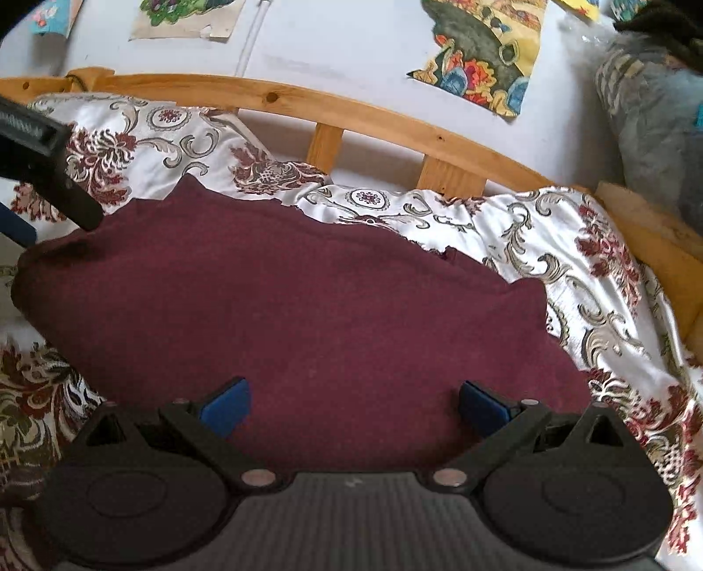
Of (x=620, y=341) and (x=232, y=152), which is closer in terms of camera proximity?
(x=620, y=341)

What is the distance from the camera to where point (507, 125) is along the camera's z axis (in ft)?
1.754

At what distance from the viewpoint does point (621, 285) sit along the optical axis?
1.081 ft

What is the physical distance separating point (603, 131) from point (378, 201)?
610mm

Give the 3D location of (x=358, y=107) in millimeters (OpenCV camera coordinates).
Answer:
(4, -322, 463)

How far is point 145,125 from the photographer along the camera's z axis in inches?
13.22

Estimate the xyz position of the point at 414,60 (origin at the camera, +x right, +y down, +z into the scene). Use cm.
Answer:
(10.9, -45.9, 47.7)

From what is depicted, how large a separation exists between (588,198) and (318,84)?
516 mm

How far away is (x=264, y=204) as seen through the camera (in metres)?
0.315

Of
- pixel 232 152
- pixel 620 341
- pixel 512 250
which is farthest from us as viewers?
pixel 232 152

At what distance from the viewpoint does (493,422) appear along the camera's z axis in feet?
0.320

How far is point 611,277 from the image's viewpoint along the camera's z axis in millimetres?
309

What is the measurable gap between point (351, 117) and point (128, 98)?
0.371m

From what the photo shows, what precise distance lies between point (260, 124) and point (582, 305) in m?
0.554

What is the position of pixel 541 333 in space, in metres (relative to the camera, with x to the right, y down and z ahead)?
(0.155, 0.023, 0.241)

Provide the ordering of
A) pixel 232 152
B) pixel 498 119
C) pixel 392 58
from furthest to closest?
1. pixel 498 119
2. pixel 392 58
3. pixel 232 152

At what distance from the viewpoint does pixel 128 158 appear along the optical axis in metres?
0.302

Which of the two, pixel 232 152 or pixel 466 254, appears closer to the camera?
pixel 466 254

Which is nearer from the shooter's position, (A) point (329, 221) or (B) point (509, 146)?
(A) point (329, 221)

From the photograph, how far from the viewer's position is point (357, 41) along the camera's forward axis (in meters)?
0.458

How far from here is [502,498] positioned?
4.7cm

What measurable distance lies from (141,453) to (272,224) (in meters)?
0.252

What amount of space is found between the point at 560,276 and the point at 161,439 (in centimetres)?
39.7
